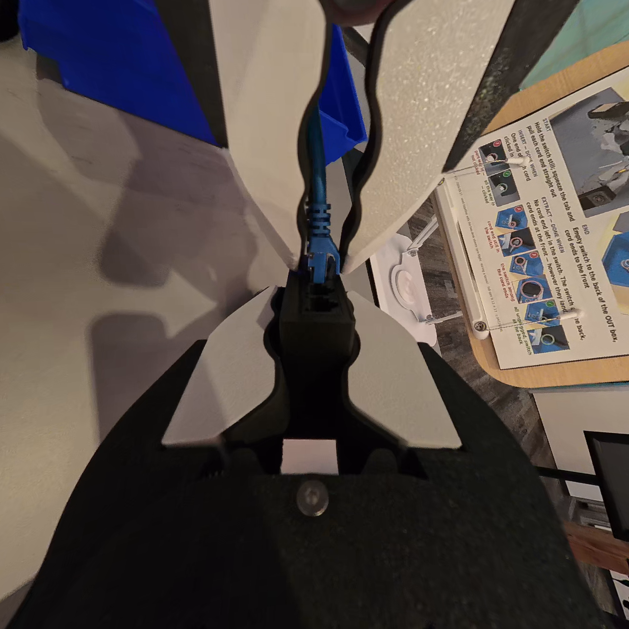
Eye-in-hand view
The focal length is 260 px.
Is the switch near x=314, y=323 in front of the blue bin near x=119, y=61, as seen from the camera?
yes

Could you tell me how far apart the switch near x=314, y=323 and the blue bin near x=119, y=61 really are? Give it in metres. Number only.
0.277

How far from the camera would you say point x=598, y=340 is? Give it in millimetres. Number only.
271

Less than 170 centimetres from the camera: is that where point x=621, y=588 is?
no

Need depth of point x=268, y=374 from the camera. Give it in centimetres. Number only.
7.9

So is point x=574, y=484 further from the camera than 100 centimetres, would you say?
yes

